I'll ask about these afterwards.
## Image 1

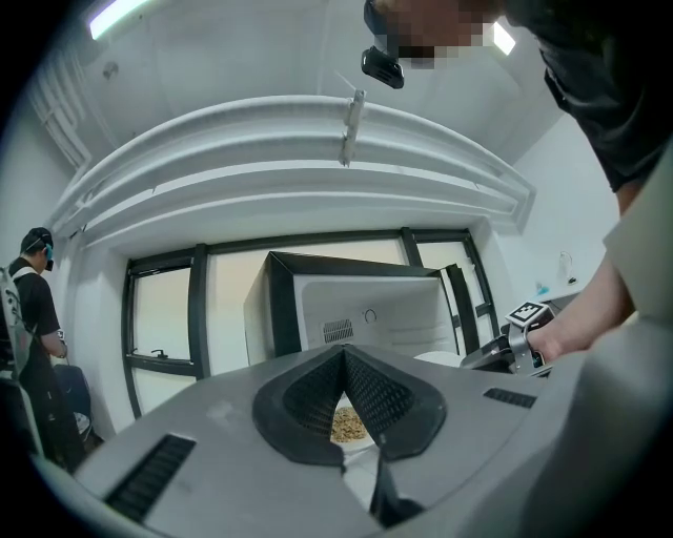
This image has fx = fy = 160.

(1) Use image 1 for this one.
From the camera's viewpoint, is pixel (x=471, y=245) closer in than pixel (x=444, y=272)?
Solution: No.
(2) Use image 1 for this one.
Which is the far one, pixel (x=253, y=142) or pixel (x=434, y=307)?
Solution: Pixel (x=253, y=142).
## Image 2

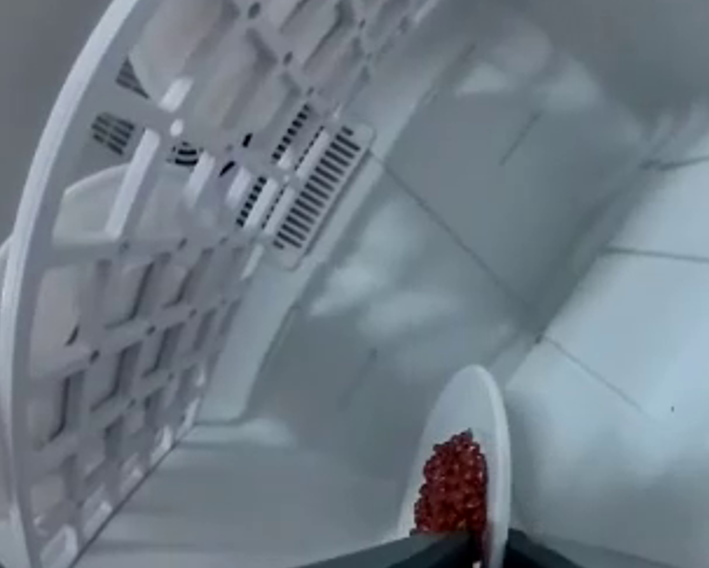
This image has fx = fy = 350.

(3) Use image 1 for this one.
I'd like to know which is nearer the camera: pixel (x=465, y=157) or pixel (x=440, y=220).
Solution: Pixel (x=465, y=157).
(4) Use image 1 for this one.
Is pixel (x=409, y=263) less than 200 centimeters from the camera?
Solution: Yes.
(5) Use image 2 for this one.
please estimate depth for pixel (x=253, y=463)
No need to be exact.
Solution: 24 centimeters.
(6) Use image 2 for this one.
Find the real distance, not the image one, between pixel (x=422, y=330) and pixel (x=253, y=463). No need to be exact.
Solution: 15 centimeters.
